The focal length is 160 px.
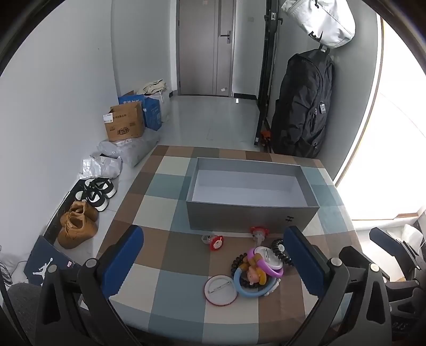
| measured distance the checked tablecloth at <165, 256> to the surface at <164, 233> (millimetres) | 37 |
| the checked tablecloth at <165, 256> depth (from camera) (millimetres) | 200 |
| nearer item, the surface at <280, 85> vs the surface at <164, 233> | surface at <164, 233> |
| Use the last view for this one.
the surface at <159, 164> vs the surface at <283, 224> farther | surface at <159, 164> |
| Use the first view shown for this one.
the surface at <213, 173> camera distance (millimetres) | 286 |
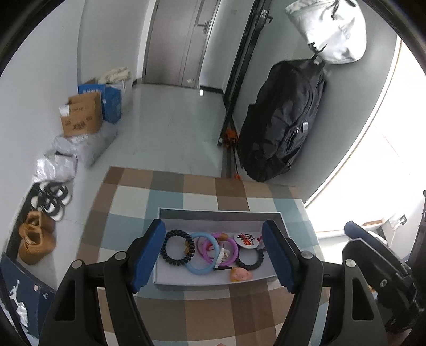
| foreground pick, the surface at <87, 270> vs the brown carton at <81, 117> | surface at <87, 270> |
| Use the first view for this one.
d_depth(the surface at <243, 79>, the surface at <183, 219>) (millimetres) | 1815 |
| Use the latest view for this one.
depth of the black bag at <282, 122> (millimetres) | 424 |
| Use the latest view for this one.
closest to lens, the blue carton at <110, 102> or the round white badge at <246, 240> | round white badge |
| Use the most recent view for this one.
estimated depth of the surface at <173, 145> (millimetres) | 1084 |
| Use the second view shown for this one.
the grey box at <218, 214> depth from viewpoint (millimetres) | 219 |
